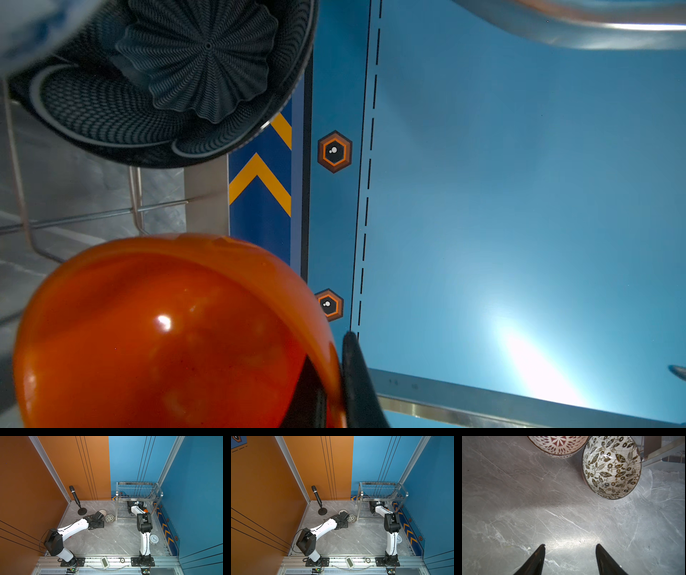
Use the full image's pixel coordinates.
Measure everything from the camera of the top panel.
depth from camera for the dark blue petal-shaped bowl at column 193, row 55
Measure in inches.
4.8 inches or so.
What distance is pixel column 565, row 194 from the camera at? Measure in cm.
26.1 centimeters.
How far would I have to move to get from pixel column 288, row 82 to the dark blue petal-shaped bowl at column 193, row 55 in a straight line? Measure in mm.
approx 69 millimeters
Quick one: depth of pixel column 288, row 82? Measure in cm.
Looks like 9.0 centimeters.
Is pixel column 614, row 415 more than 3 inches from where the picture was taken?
yes
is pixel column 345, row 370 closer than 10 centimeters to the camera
yes
